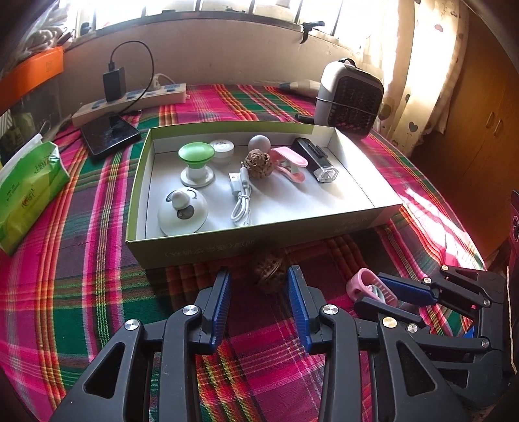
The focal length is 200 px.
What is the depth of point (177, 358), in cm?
5.1
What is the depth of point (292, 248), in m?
0.16
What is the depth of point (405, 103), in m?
0.56
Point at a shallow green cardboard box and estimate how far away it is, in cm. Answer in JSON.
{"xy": [227, 250], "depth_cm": 13.2}
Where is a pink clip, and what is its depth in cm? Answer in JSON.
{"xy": [290, 164], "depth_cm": 19.7}
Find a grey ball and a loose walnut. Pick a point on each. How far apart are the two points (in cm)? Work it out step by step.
Grey ball: pixel (259, 142), depth ≈ 20.5 cm
Loose walnut: pixel (271, 271), depth ≈ 11.7 cm
Difference in the image plane ≈ 11.5 cm
Depth difference = 20.5 - 11.7 = 8.8 cm
Straight-line distance = √(difference in the image plane² + depth difference²) = √(11.5² + 8.8²) = 14.5 cm
